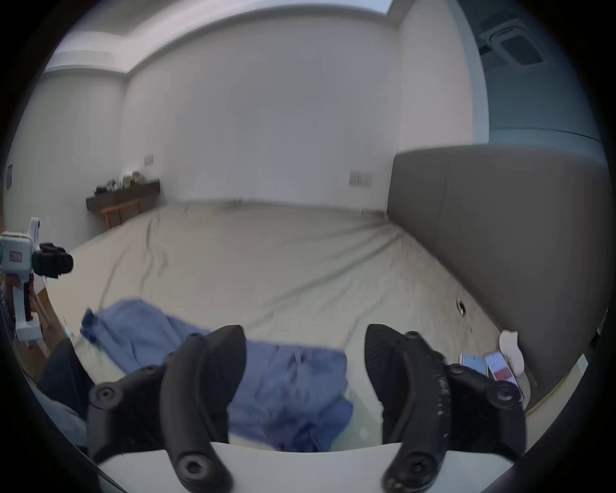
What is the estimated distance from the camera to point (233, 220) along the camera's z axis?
39.73 inches

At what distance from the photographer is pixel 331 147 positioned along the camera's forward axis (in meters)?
1.27

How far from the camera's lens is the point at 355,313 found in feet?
1.32

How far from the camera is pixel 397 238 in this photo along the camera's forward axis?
0.90 m

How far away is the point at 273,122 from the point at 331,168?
60.1cm

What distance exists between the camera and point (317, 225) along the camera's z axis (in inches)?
39.11

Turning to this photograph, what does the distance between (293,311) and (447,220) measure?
0.68 metres

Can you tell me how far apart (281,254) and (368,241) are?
16.68 inches

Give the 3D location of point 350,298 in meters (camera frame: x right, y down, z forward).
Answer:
(0.109, 0.132, 0.454)

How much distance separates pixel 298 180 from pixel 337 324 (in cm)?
125.1

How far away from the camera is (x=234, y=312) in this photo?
0.38 meters

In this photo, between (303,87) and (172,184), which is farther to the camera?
(172,184)

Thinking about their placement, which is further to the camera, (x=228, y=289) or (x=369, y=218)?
(x=369, y=218)

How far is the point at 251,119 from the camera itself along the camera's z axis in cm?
120.1

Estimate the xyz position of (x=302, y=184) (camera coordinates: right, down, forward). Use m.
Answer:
(-0.048, -0.500, 1.405)

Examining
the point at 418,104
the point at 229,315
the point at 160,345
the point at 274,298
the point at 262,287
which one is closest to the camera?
the point at 160,345

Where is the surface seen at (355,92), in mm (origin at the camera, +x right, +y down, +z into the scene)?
(373, -1210, 1058)

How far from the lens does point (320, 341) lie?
0.33 m

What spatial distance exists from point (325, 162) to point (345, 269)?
103.2 centimetres

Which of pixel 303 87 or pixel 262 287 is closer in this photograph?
pixel 262 287

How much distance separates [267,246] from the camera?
70.7cm

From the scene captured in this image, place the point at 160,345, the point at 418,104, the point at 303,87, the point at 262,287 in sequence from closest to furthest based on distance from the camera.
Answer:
the point at 160,345, the point at 262,287, the point at 418,104, the point at 303,87

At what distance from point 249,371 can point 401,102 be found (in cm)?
180.2
